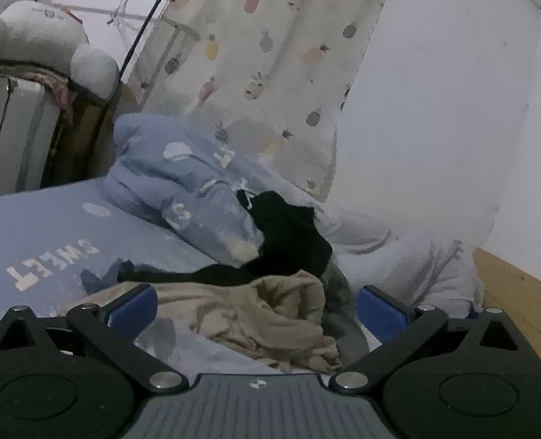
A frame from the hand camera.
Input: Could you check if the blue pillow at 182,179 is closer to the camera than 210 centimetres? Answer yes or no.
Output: Yes
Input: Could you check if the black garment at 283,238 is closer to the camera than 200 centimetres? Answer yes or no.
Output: Yes
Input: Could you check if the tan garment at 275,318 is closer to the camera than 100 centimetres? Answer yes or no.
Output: Yes
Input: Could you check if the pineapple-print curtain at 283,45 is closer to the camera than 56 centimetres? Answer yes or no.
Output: No
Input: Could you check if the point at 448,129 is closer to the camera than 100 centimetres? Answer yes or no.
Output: No
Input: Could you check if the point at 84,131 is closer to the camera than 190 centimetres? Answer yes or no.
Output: Yes
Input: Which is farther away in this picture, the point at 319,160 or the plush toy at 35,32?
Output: I'd go with the point at 319,160.
